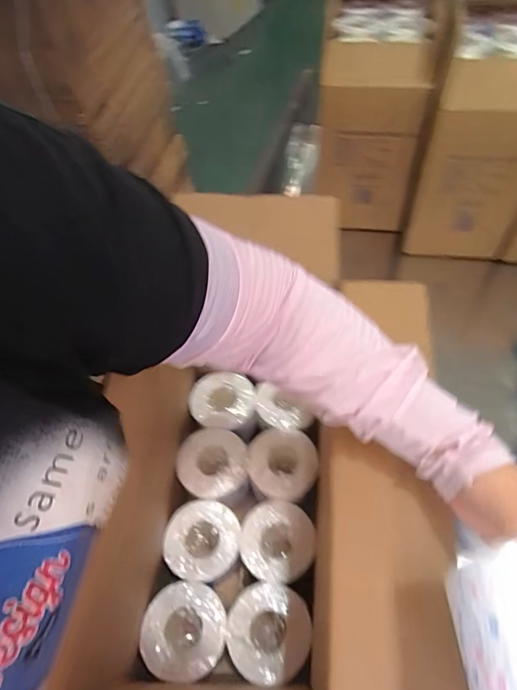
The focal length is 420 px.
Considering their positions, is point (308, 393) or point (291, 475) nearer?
point (308, 393)

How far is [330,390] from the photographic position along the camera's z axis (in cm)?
32.3

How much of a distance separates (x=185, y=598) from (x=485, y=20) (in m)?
1.147

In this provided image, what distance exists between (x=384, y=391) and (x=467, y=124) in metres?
0.616

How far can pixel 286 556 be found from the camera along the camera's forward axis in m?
0.519

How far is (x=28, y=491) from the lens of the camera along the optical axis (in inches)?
7.26

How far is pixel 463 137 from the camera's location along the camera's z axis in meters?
0.717

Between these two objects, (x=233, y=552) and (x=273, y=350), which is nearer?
(x=273, y=350)

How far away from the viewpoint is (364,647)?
289mm

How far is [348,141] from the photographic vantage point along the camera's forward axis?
2.732 feet

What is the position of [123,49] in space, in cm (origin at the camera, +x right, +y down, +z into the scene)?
(-39.7, -88.1, 132.5)

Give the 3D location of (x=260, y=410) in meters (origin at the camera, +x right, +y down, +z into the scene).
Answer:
(0.008, 0.102, 0.625)

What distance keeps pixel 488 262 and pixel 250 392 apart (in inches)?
26.74

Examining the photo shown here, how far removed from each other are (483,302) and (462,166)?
37.6cm

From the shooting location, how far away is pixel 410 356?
1.053 ft

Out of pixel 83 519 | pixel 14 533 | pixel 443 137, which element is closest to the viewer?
pixel 14 533

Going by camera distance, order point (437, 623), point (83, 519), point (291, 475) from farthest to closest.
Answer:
point (291, 475) → point (437, 623) → point (83, 519)

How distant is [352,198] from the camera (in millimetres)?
950

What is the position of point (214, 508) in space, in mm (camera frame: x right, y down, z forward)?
(-56, 226, 560)

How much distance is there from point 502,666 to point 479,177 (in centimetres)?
81.3

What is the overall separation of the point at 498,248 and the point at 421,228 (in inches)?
6.77

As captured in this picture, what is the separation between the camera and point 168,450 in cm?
60.8

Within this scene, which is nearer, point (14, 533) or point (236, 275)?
point (14, 533)
